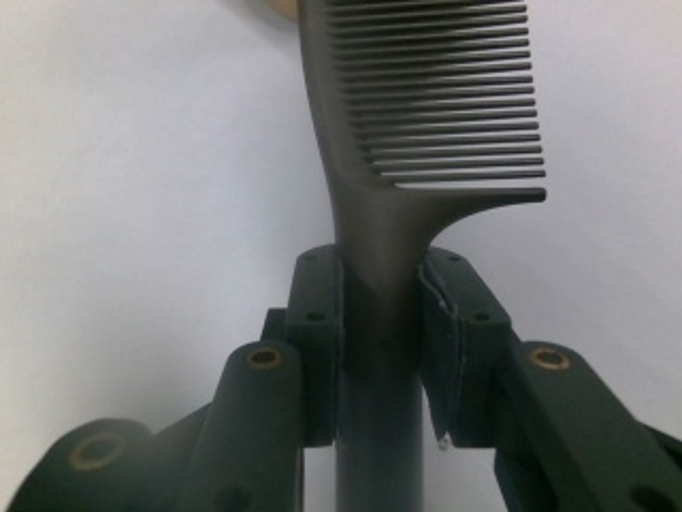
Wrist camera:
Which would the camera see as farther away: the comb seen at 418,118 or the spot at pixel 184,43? It's the spot at pixel 184,43.
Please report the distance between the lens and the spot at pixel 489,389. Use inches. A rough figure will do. Roughly 3 in from the viewpoint.
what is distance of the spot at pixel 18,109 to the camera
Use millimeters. The depth is 215 mm.
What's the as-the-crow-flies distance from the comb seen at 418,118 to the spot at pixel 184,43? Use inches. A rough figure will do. Best guess: 7 in.
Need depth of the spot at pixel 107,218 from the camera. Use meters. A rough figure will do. Close to 0.19 m.
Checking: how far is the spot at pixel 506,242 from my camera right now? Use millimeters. Maybe 175 mm.
